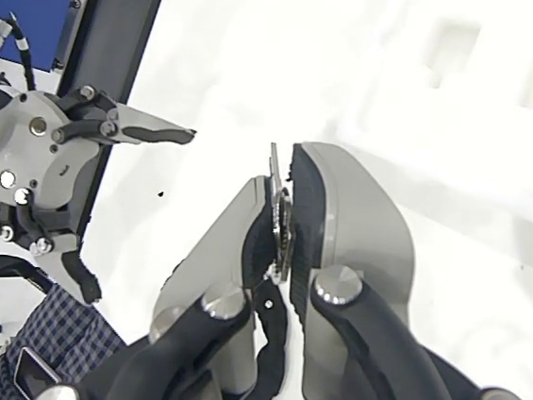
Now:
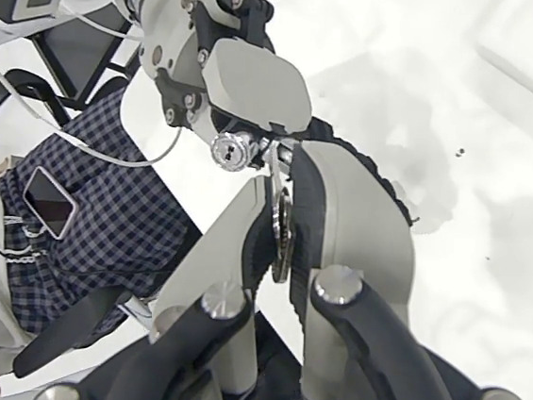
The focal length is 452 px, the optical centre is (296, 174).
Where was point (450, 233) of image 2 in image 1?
hidden
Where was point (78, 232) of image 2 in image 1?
out of view
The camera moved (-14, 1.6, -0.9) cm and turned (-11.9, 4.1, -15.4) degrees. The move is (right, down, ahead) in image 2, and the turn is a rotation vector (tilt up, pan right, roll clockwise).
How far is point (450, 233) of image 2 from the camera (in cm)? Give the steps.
Match in image 1: hidden, so can't triangulate
Depth ≈ 44.8 cm
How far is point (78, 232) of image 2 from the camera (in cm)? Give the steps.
Match in image 1: out of view, so can't triangulate
Depth ≈ 76.3 cm
